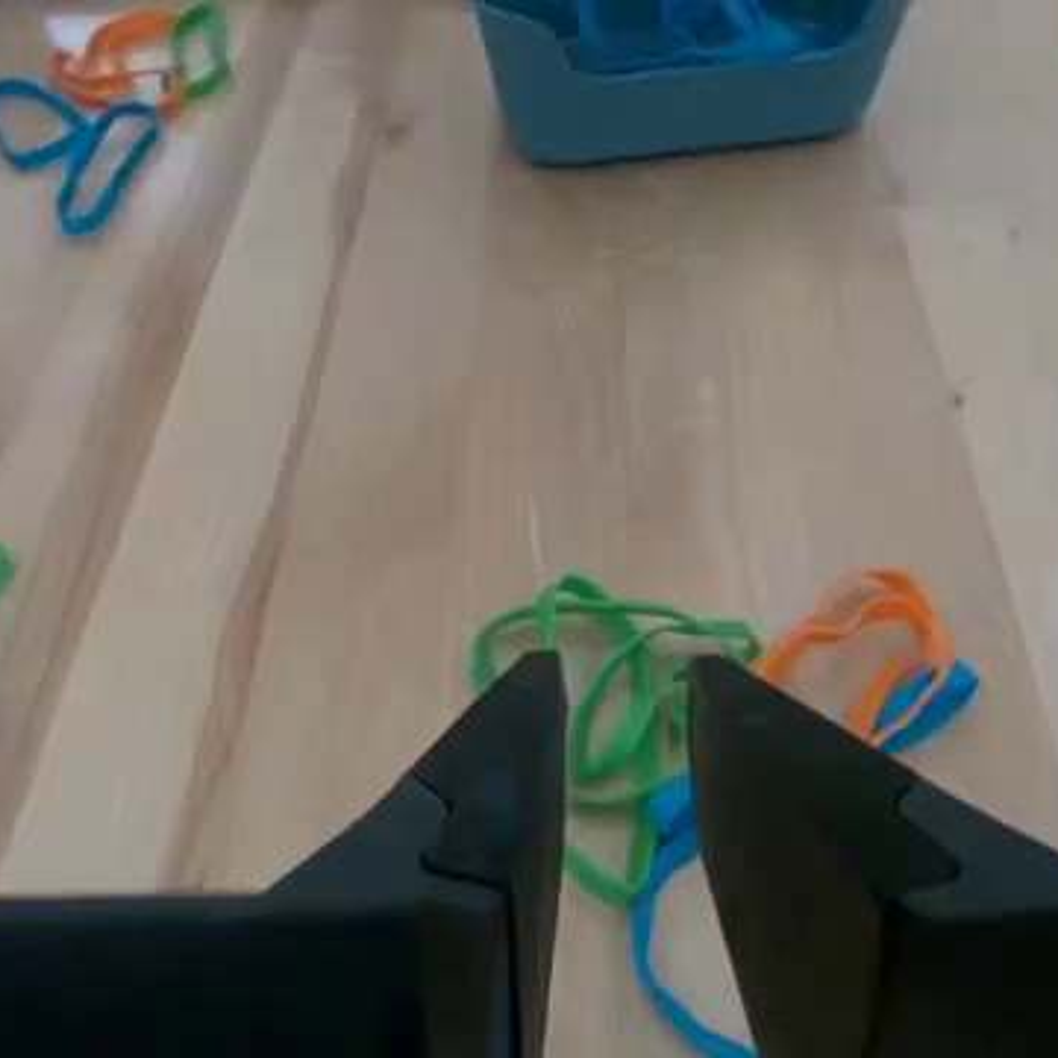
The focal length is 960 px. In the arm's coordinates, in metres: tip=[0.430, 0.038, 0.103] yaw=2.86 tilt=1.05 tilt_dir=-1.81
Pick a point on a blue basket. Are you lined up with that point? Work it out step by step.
Blue basket: pixel (586, 116)
Going straight down, the gripper lands at: (634, 956)
Offset right in the picture ≈ 0.001 m
Offset up in the picture ≈ 0.263 m
Picture right, in the arm's axes = (cos(yaw), sin(yaw)) = (cos(2.86), sin(2.86)) = (-0.961, 0.278)
Picture up, in the arm's axes = (-sin(yaw), cos(yaw)) = (-0.278, -0.961)
Move = offset right × picture right + offset up × picture up = 0.001 × (-0.961, 0.278) + 0.263 × (-0.278, -0.961) = (-0.074, -0.252) m
New position = tip + move = (0.430, 0.038) + (-0.074, -0.252) = (0.356, -0.214) m
Length of the move = √((-0.074)² + (-0.252)²) = 0.263 m
Lined up (within 0.02 m)? 0.263 ≥ 0.02, so no
